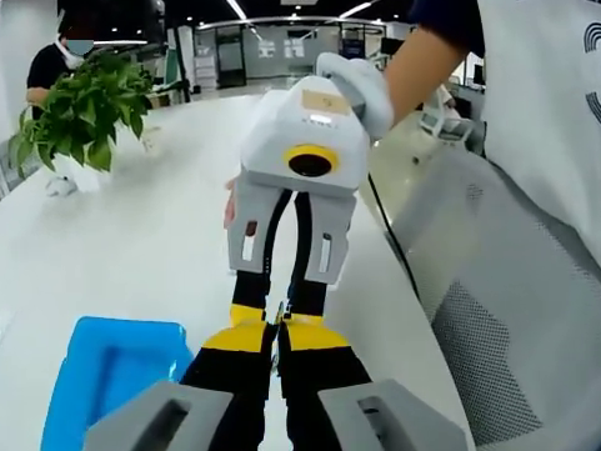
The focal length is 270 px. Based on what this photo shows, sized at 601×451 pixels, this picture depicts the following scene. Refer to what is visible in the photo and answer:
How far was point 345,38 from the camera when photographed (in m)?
4.99

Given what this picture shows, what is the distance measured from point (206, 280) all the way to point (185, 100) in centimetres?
173.0

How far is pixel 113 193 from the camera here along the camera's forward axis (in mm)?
497

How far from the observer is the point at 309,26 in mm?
4844

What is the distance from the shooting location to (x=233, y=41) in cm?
489.3

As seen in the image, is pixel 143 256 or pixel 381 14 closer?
pixel 143 256

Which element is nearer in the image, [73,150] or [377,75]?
[377,75]

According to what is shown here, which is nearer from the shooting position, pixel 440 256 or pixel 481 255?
pixel 481 255

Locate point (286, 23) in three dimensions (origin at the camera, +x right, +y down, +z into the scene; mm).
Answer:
(-192, -4628, 4762)

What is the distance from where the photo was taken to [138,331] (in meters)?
0.20

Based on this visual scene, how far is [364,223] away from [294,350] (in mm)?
342

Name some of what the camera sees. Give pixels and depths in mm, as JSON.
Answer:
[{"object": "leafy plant", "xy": [86, 109], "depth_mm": 341}]

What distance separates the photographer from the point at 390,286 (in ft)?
1.00

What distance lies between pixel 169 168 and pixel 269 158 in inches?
22.34

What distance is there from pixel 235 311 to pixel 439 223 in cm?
28.3

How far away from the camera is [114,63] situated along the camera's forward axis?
40.4 cm

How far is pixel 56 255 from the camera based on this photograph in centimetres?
31.5

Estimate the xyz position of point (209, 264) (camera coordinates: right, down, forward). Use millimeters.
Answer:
(-121, 53, 336)
